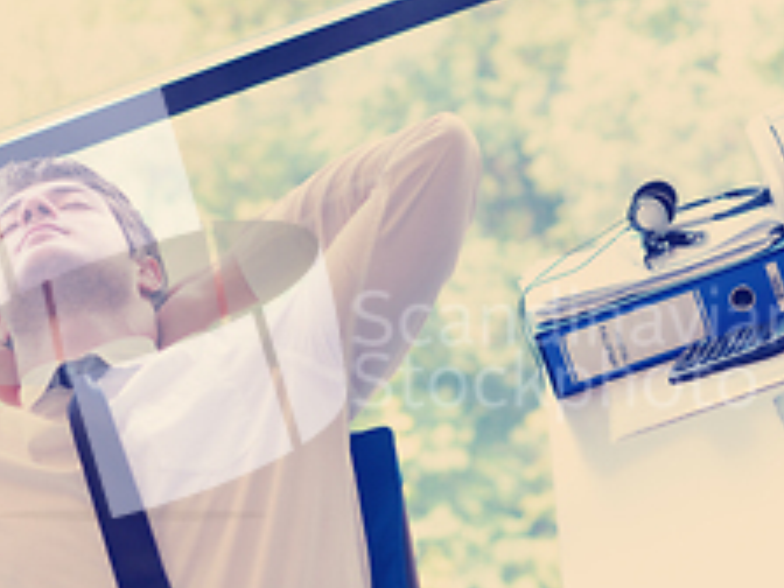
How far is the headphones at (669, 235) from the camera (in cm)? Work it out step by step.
Endpoints: (634, 231), (767, 190)
Actual size ≈ 20.5 cm
Size in the image = √((767 − 634)² + (231 − 190)²) = 139 px
Focal length ≈ 1320 px
Distance from the camera = focal length × actual size / size in the image = 1320 × 20.5 / 139 = 194.7 cm
